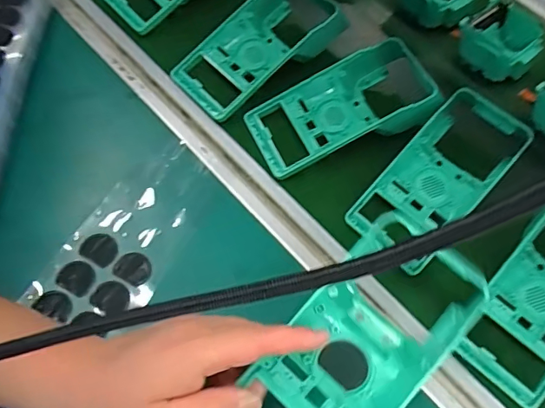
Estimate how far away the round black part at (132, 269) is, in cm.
40.6
